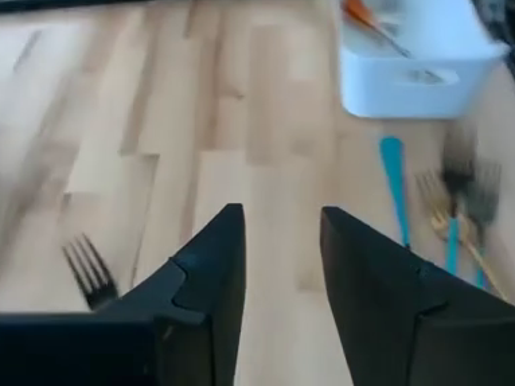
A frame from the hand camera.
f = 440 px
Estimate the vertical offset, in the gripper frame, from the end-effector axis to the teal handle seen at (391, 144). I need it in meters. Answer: Down 0.080 meters
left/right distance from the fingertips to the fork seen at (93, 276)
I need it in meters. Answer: Left 0.137 meters
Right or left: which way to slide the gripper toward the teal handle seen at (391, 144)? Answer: Right
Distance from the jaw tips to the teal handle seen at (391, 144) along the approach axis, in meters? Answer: 0.289 meters
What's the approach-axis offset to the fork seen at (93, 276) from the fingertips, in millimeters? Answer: 206 millimeters
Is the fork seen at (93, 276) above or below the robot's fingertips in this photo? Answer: Below
